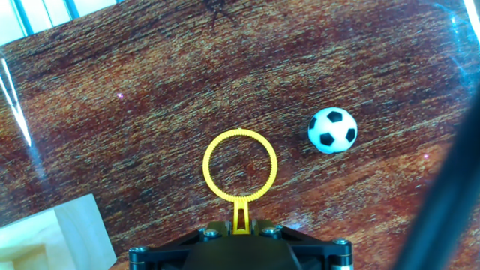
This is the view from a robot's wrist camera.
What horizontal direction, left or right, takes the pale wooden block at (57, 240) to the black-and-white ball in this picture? right
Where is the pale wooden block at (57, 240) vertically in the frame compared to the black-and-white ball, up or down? down
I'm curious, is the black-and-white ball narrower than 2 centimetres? no
